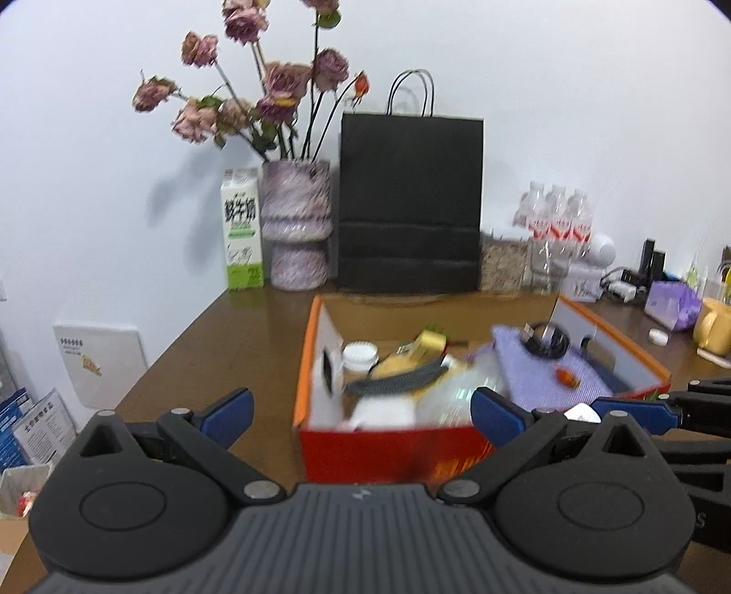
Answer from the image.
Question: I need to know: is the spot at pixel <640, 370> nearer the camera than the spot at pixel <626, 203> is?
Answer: Yes

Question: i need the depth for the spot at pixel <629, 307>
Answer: About 56.2 centimeters

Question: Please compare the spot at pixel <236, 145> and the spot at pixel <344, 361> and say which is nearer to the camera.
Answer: The spot at pixel <344, 361>

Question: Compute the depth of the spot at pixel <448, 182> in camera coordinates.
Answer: About 55.1 centimeters

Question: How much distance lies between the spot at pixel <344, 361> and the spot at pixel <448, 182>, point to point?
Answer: About 36.7 centimeters

